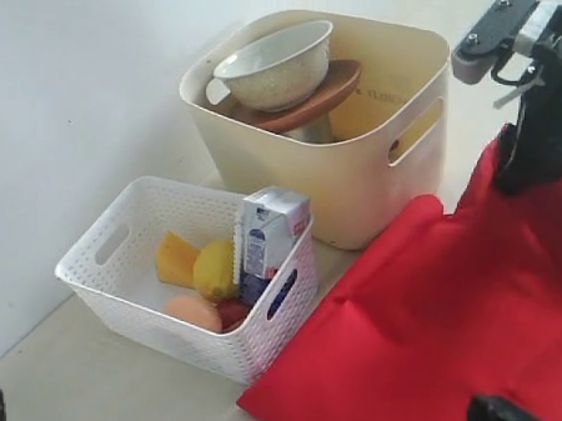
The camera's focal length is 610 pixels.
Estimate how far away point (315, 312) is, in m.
0.548
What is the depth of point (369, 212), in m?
0.566
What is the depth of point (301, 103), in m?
0.617
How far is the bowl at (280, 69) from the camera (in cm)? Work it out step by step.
True span ≈ 10.5 cm
Edge pixels: (232, 94), (328, 46)
Span in the image = √((328 - 232)² + (94 - 46)²) = 107 px
Distance from the camera = focal length · true span / span in the image = 610 · 10.5 / 107 = 59.9 cm
